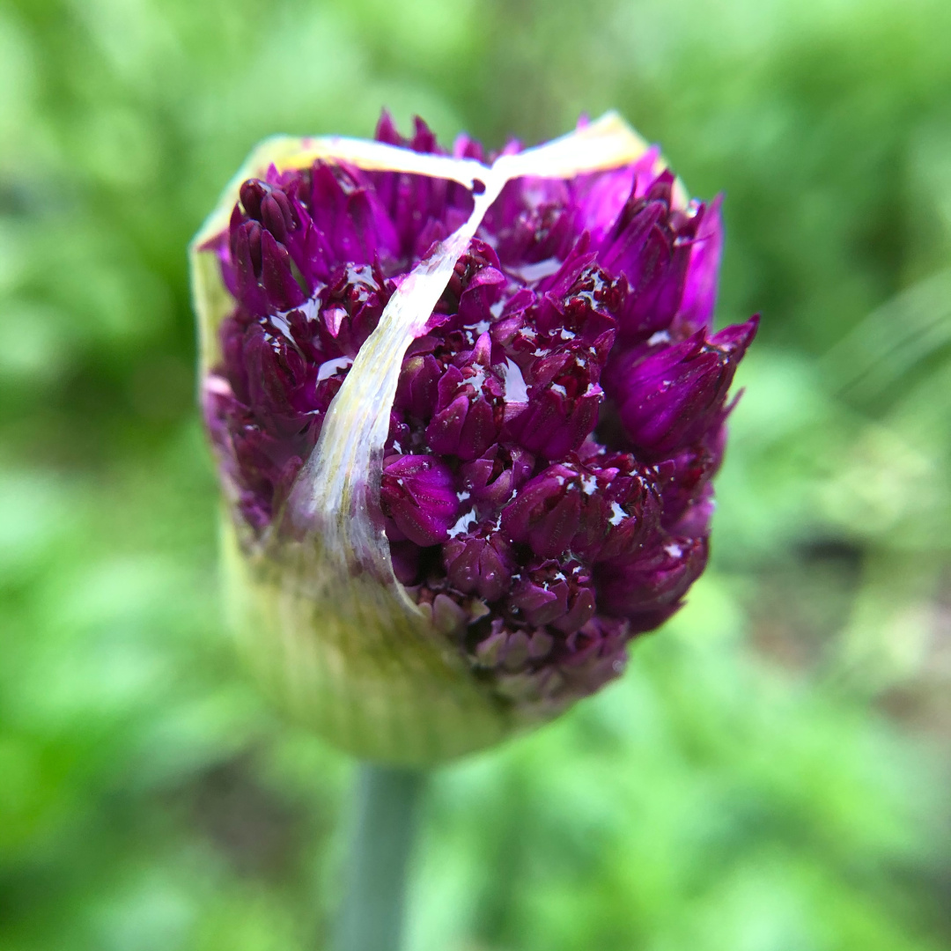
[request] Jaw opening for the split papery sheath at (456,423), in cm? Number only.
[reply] 3.3
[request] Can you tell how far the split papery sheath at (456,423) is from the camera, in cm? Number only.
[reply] 8.5
